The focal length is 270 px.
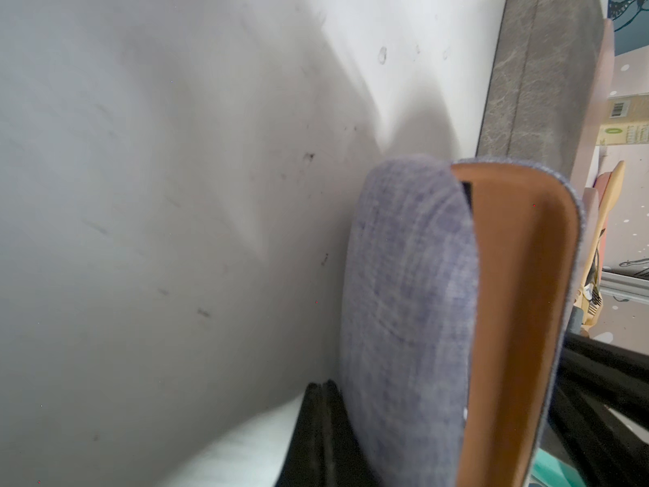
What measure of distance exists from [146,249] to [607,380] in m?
0.135

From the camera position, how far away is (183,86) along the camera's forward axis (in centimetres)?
5.9

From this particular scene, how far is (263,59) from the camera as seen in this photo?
0.226 ft

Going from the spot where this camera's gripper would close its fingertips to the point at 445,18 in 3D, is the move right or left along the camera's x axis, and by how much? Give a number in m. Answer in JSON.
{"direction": "right", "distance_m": 0.053}

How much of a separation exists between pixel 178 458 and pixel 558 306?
0.106m

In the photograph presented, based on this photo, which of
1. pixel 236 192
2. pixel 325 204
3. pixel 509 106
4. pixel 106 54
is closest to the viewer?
pixel 106 54

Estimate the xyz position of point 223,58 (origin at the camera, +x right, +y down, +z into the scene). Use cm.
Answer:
(-2.4, -4.1, 6.3)

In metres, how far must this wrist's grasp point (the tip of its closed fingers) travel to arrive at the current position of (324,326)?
0.021

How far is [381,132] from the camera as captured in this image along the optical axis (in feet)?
0.336

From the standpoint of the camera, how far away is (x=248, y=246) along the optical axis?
0.077 metres

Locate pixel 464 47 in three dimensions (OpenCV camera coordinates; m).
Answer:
(0.067, -0.088, 0.131)

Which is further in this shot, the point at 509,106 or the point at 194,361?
the point at 509,106

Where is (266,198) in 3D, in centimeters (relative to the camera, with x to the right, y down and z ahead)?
(-1.7, -1.2, 7.7)

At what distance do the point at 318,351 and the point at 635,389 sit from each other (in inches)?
3.81

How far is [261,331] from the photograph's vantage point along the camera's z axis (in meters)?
0.085

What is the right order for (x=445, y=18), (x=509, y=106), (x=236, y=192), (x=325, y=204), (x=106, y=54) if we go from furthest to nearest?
(x=509, y=106) > (x=445, y=18) > (x=325, y=204) > (x=236, y=192) > (x=106, y=54)

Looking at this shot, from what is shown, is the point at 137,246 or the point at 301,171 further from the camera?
the point at 301,171

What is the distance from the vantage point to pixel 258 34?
6.7cm

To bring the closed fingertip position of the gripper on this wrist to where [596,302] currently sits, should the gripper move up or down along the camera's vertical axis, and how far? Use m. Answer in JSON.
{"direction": "down", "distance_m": 0.071}

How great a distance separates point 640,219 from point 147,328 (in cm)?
84.9

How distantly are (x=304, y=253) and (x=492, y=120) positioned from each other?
0.134 metres

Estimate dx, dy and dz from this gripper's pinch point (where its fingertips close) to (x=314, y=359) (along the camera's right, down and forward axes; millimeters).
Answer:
(-2, -8, 6)

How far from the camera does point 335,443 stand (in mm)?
68

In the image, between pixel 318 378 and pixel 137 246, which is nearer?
pixel 137 246

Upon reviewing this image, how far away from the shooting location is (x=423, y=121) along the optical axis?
0.391 feet

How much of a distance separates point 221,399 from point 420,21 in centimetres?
14.3

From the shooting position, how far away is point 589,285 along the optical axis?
1.832ft
